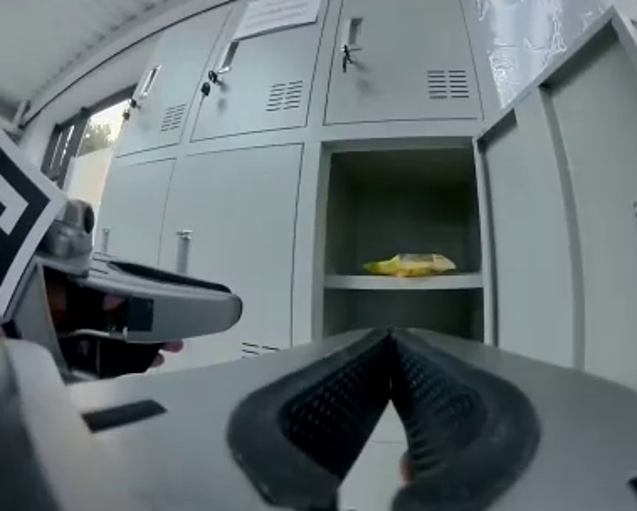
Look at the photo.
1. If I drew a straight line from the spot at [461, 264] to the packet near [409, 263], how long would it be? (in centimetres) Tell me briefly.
Going straight from the spot at [461, 264] to the packet near [409, 263] covers 38.9 cm.
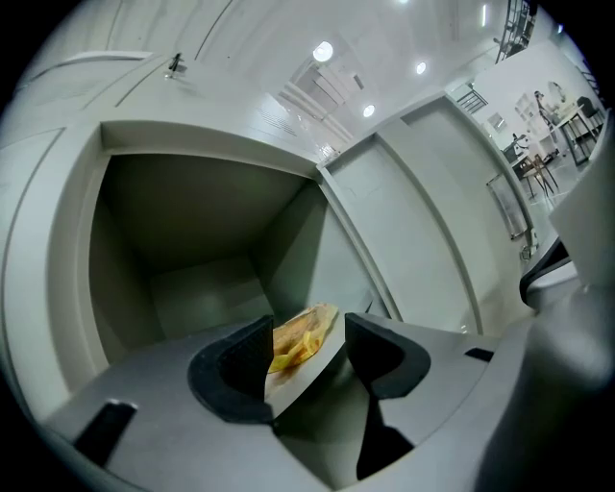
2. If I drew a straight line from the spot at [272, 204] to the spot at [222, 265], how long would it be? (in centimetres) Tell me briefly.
Going straight from the spot at [272, 204] to the spot at [222, 265] covers 29.4 cm.
